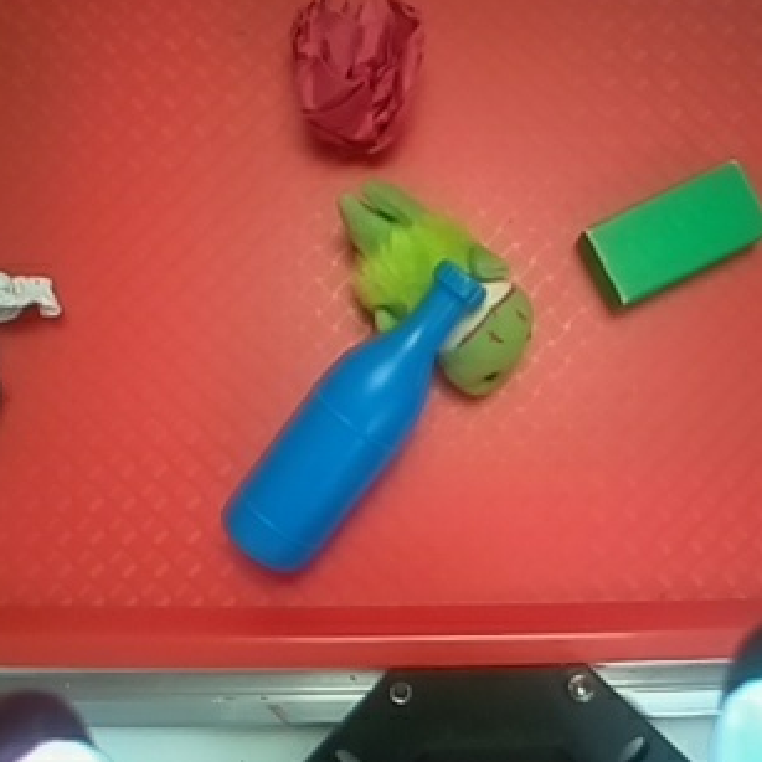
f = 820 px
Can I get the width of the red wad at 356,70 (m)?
About 0.038 meters

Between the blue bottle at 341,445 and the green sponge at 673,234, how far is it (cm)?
About 13.3 centimeters

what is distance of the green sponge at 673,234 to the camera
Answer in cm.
About 27.4 centimeters

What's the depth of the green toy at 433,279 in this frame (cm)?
About 24.6 centimeters

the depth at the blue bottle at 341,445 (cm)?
About 24.7 centimeters

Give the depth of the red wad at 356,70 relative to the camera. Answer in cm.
About 25.3 centimeters

